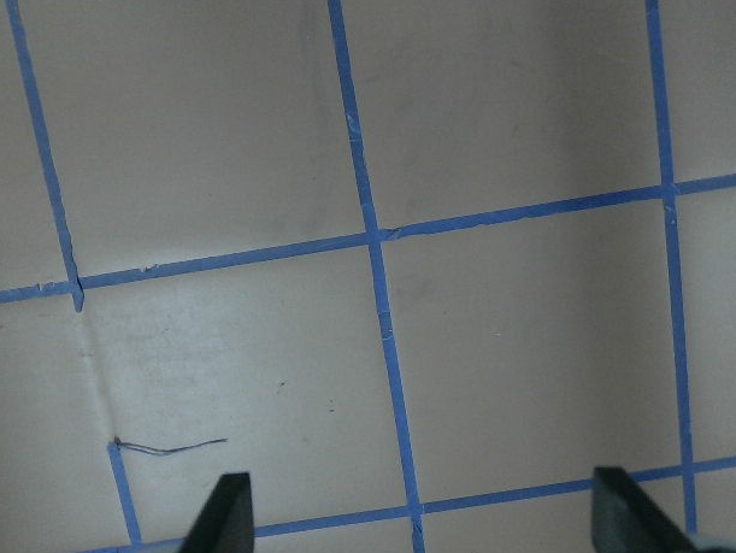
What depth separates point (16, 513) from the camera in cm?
49.6

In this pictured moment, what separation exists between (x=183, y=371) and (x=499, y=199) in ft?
0.98

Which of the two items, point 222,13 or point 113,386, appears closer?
point 222,13

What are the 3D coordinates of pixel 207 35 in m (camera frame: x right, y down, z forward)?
(-0.123, -0.185, 0.430)

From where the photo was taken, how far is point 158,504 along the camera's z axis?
492 millimetres

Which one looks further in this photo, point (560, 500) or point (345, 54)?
point (560, 500)

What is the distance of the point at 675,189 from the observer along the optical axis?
442 millimetres

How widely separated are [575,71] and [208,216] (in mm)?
311

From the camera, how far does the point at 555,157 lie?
44.0 centimetres

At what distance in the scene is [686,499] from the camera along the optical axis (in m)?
0.48

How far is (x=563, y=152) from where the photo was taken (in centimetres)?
44.0

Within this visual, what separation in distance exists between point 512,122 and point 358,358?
0.750 feet

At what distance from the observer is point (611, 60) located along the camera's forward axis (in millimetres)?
428

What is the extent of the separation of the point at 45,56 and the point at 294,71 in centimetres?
19.3

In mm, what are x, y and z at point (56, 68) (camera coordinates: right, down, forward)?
(-242, -162, 436)

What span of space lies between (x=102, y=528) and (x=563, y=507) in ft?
1.34

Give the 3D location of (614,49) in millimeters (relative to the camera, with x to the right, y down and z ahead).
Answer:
(192, -176, 427)

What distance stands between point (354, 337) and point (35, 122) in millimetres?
305

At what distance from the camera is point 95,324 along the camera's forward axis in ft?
1.53

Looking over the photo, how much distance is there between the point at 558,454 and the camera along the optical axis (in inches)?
18.87
